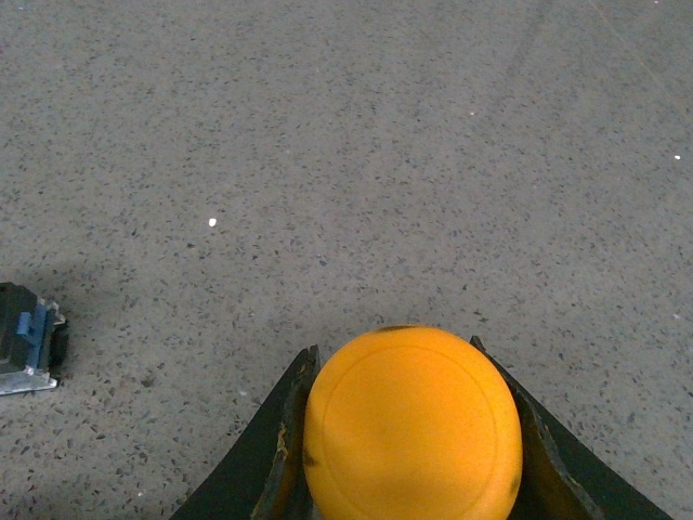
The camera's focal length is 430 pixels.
[request] Give me the range from the camera to the yellow button near (412, 428). (Unit: centimeters) Reply in plain English.
[reply] The depth at the yellow button near (412, 428) is 7.1 centimetres.
[request] Give me the range from the camera to the spot at (269, 271). (Unit: centimeters) Reply in plain English.
[reply] The depth at the spot at (269, 271) is 20.0 centimetres.
[request] Give me the range from the camera to the spot at (217, 321). (Unit: centimeters) Reply in plain English.
[reply] The depth at the spot at (217, 321) is 18.4 centimetres.
[request] Give me the range from the camera to the spot at (355, 351). (Unit: centimeters) Reply in plain English.
[reply] The depth at the spot at (355, 351) is 8.0 centimetres.
